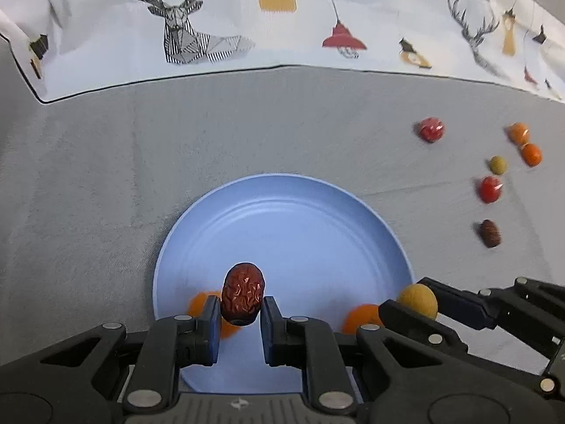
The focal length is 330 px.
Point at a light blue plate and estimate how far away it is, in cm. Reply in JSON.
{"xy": [326, 256], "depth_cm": 25.8}
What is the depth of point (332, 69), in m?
0.41
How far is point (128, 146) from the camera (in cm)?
31.1
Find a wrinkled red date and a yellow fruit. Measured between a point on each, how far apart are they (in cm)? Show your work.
Wrinkled red date: pixel (243, 289), depth ≈ 15.0 cm
Yellow fruit: pixel (416, 297), depth ≈ 16.6 cm
Offset across the image ≈ 10.1 cm
Depth offset = 16.6 − 15.0 = 1.6 cm
Distance = √(offset across the image² + depth offset²) = √(10.1² + 1.6²) = 10.2 cm
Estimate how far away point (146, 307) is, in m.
0.23
